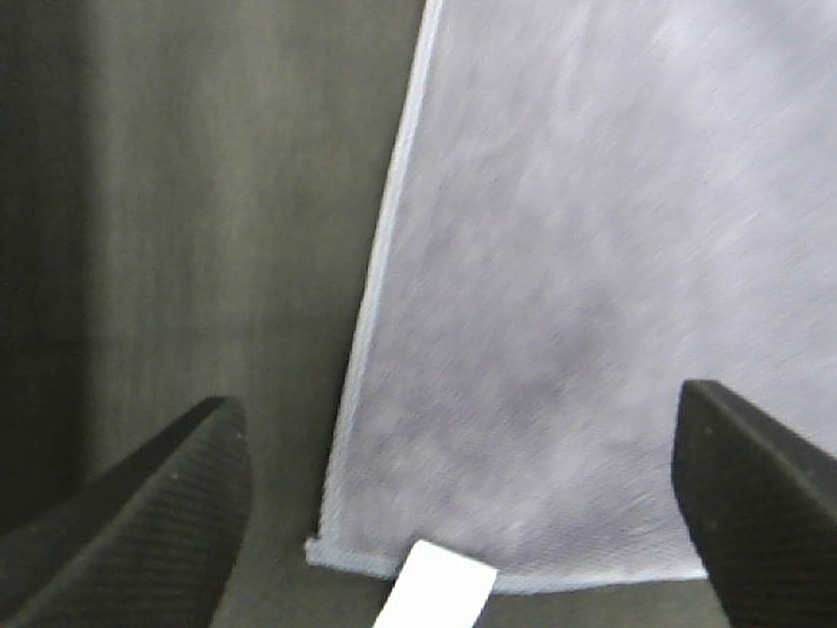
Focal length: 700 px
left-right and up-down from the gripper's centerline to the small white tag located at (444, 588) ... Left by 0 centimeters, down by 10 centimeters
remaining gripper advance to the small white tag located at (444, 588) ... 7 centimeters
